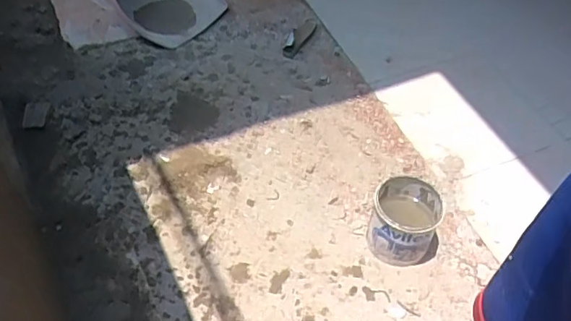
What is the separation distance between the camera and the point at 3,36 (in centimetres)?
155.8

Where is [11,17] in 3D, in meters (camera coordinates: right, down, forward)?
(-0.764, -0.399, 1.521)

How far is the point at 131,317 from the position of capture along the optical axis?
1.33 m

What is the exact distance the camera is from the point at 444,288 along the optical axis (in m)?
1.45

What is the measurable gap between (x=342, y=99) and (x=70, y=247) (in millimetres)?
1033

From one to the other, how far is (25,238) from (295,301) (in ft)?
2.27

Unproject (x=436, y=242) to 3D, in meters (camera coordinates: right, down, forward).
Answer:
(0.423, 0.230, 1.528)

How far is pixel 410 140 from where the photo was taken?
1.81 meters

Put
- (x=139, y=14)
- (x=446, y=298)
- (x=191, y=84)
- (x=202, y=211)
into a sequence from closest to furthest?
(x=446, y=298) → (x=202, y=211) → (x=191, y=84) → (x=139, y=14)

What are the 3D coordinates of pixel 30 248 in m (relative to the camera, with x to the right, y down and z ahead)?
(-0.624, 0.215, 1.334)

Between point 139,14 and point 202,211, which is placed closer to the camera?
point 202,211

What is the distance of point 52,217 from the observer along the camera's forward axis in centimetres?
143.3

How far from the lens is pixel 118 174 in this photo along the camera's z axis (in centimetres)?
160.9

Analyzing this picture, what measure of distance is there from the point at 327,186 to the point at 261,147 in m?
0.26

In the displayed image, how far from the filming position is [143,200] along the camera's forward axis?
157.9 centimetres

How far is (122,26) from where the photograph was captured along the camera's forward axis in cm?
211.9

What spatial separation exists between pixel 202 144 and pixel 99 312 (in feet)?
2.04

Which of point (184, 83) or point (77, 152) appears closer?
point (77, 152)

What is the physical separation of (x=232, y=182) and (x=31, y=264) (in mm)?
588

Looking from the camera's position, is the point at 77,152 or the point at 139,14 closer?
the point at 77,152

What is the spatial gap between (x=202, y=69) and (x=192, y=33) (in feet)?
0.94

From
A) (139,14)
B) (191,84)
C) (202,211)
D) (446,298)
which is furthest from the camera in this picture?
(139,14)

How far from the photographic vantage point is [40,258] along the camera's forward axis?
1339 millimetres
